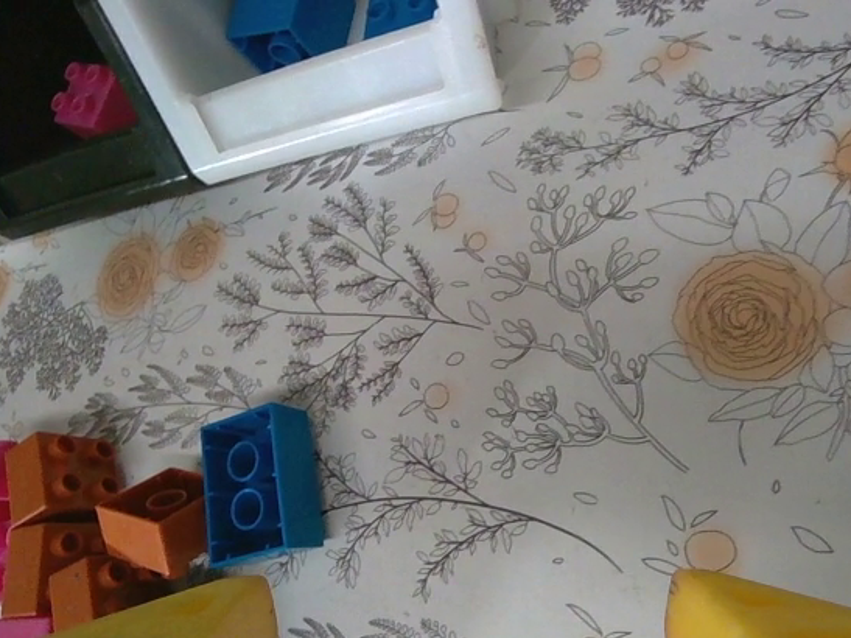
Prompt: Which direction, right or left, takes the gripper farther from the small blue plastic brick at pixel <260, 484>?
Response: right

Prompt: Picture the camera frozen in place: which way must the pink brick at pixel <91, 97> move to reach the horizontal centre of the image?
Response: right

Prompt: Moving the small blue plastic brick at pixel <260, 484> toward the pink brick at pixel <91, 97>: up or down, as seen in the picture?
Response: up

